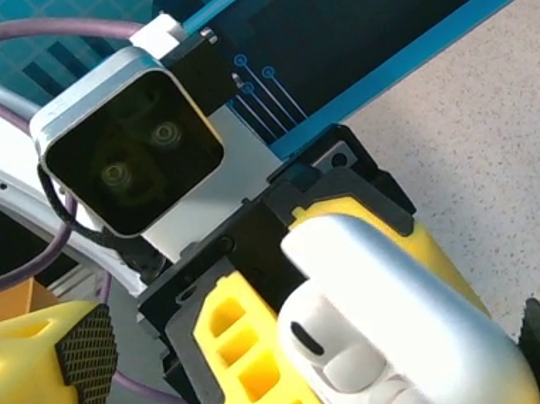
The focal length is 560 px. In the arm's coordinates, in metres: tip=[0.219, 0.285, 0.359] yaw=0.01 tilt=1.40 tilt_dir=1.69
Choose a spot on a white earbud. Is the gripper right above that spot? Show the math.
White earbud: pixel (330, 343)
Going straight down, the gripper lands at: (375, 380)
Error right in the picture ≈ -0.006 m
Error up in the picture ≈ 0.006 m
Picture right, in the arm's axes = (cos(yaw), sin(yaw)) = (cos(0.01), sin(0.01)) = (1.000, 0.010)
Picture up, in the arm's axes = (-sin(yaw), cos(yaw)) = (-0.010, 1.000)
Move = error right × picture right + error up × picture up = -0.006 × (1.000, 0.010) + 0.006 × (-0.010, 1.000) = (-0.006, 0.006) m
New position = tip + move = (0.219, 0.285) + (-0.006, 0.006) = (0.213, 0.291) m
Distance to move = √((-0.006)² + 0.006²) = 0.008 m
Lined up (within 0.02 m)? 0.008 < 0.02, so yes
